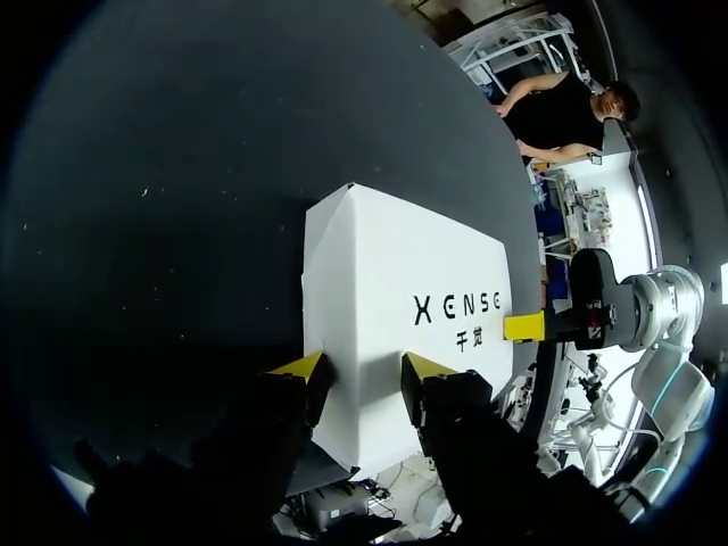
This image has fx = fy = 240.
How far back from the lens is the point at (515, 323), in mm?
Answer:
191
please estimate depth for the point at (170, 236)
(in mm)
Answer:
85
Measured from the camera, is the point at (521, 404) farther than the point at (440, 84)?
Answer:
Yep
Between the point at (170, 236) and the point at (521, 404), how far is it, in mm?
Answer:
4299
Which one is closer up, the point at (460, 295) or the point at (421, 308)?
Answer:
point at (421, 308)
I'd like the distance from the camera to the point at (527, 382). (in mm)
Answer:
2746
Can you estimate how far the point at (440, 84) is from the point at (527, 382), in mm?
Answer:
3972
